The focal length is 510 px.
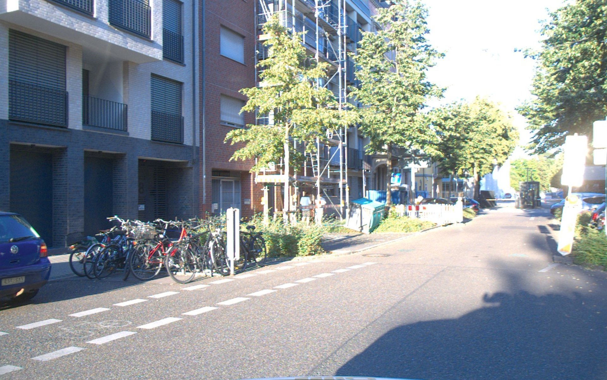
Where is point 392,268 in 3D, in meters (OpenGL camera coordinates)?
(1.81, -1.66, -10.93)

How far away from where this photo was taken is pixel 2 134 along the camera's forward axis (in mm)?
12647

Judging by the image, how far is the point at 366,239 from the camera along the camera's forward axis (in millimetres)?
19228

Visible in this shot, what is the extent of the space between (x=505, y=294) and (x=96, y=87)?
14637 millimetres

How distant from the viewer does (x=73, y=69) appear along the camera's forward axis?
14.6 metres

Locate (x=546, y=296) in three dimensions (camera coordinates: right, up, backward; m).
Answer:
(3.59, -1.57, -7.71)

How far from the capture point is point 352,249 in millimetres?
15680

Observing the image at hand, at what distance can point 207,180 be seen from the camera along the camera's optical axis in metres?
20.4

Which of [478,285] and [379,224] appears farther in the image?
[379,224]

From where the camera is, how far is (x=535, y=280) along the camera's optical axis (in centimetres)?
916

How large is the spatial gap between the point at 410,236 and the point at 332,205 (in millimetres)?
7257

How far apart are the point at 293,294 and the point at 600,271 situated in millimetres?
6614

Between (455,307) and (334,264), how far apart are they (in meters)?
5.20

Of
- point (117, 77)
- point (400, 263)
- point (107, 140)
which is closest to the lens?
point (400, 263)

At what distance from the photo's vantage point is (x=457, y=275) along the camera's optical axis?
9.70 meters

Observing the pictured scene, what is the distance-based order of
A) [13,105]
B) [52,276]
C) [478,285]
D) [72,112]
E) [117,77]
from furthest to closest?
[117,77], [72,112], [13,105], [478,285], [52,276]

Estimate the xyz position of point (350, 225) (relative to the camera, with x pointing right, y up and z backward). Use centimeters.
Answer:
(183, -162, -2249)

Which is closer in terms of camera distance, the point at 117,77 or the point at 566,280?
the point at 566,280

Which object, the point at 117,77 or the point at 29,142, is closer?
the point at 29,142

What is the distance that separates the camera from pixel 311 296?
318 inches

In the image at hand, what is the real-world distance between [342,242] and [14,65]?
11251mm

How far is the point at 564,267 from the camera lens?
1109 cm

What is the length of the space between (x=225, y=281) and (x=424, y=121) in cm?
1556
